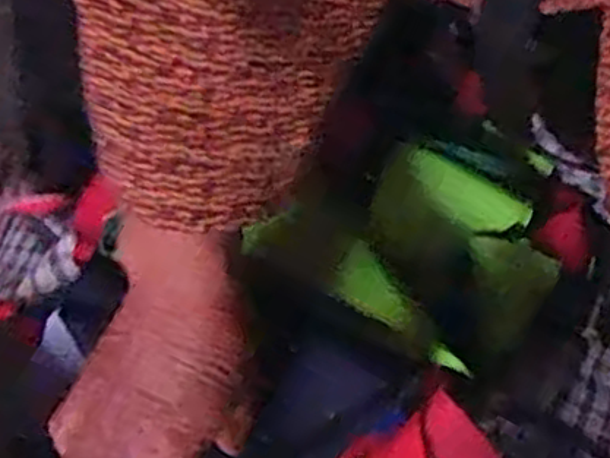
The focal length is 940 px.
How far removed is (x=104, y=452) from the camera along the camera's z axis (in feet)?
1.368

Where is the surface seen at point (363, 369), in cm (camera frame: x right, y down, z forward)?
(3.1, 7.5, 49.2)

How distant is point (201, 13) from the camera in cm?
35.1

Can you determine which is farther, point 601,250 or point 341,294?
point 601,250

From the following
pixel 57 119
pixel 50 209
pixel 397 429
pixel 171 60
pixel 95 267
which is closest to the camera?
pixel 171 60

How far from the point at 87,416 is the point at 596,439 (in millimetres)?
295

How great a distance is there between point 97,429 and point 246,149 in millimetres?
145

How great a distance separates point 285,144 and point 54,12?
497 mm

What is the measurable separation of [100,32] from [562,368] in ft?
1.074

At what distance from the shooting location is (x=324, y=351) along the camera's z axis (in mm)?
495

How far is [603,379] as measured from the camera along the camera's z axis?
547 millimetres

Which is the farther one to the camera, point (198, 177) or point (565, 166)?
point (565, 166)

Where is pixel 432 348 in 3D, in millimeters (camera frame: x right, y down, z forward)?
(68, 64, 493)

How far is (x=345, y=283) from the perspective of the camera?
1.640ft

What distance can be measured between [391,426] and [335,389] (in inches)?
1.38

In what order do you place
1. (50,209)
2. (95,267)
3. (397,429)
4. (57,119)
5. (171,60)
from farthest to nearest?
(57,119), (50,209), (95,267), (397,429), (171,60)

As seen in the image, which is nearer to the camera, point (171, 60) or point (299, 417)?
point (171, 60)

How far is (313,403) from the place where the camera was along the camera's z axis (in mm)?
488

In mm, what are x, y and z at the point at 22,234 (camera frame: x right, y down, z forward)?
(-188, 5, 643)

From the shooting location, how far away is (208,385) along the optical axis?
410mm

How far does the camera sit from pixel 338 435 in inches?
19.05

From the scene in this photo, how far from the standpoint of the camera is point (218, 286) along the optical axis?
40.6 cm

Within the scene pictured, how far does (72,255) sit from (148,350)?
0.463 ft
